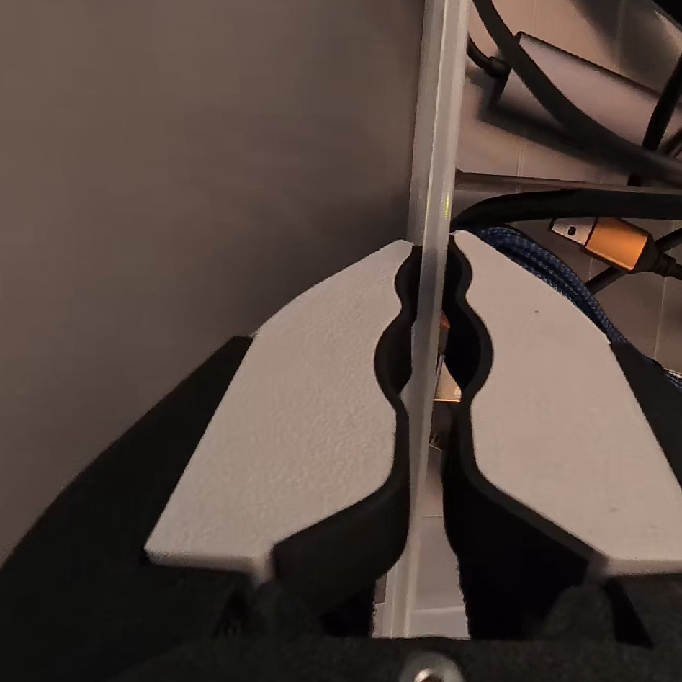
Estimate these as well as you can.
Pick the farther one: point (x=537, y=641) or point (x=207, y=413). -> point (x=207, y=413)
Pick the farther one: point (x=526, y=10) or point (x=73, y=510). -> point (x=526, y=10)
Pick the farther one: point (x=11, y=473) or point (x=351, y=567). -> point (x=11, y=473)
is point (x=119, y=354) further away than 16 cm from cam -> yes
